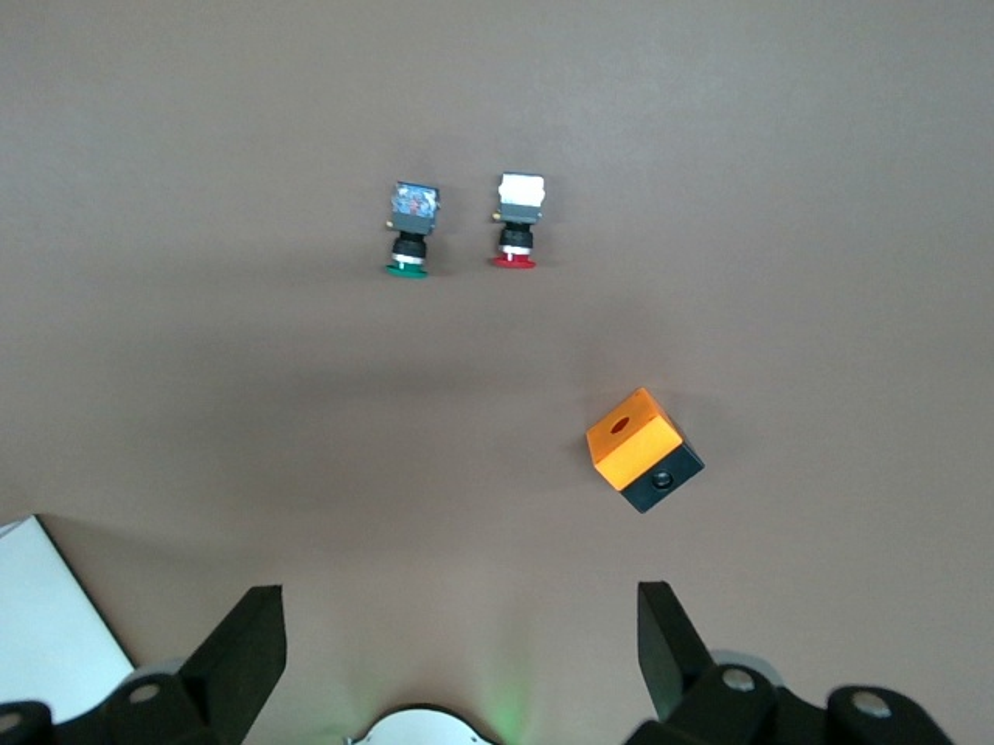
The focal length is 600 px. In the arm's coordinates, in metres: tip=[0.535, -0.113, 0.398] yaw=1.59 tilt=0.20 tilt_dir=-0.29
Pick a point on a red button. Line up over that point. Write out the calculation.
Red button: at (516, 235)
Where the gripper would land: (510, 306)
Error right in the picture ≈ 0.005 m
Error up in the picture ≈ 0.067 m
Picture right, in the arm's axes = (cos(yaw), sin(yaw)) = (cos(1.59), sin(1.59)) = (-0.019, 1.000)
Picture up, in the arm's axes = (-sin(yaw), cos(yaw)) = (-1.000, -0.019)
Move = error right × picture right + error up × picture up = 0.005 × (-0.019, 1.000) + 0.067 × (-1.000, -0.019) = (-0.067, 0.004) m
Goal = tip + move = (0.535, -0.113) + (-0.067, 0.004) = (0.468, -0.109) m
Length of the move = √((-0.067)² + 0.004²) = 0.067 m
Lined up already (within 0.02 m)? 0.067 ≥ 0.02, so no
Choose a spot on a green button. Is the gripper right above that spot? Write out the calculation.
Green button: at (409, 232)
Where the gripper would land: (510, 306)
Error right in the picture ≈ -0.085 m
Error up in the picture ≈ 0.071 m
Picture right, in the arm's axes = (cos(yaw), sin(yaw)) = (cos(1.59), sin(1.59)) = (-0.019, 1.000)
Picture up, in the arm's axes = (-sin(yaw), cos(yaw)) = (-1.000, -0.019)
Move = error right × picture right + error up × picture up = -0.085 × (-0.019, 1.000) + 0.071 × (-1.000, -0.019) = (-0.069, -0.086) m
Goal = tip + move = (0.535, -0.113) + (-0.069, -0.086) = (0.466, -0.199) m
Length of the move = √((-0.069)² + (-0.086)²) = 0.110 m
Lined up (within 0.02 m)? 0.110 ≥ 0.02, so no
